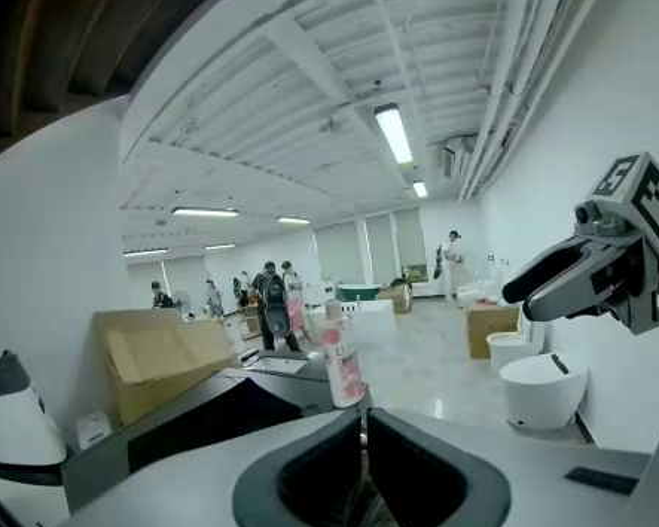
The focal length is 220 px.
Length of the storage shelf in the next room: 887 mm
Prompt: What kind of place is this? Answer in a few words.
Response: A large white indoor room

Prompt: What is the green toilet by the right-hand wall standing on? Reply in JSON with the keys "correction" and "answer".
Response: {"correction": "The toilet by the right-hand wall is white, not green.", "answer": "the floor"}

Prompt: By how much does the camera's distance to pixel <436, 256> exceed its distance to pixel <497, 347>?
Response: Roughly 9.5 feet

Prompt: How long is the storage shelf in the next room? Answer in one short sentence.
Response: The storage shelf in the next room is 887 mm long.

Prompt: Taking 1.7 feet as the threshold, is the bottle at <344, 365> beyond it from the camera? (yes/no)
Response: No

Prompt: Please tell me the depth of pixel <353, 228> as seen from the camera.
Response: Roughly 17.2 feet

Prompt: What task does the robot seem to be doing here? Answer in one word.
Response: Grasping

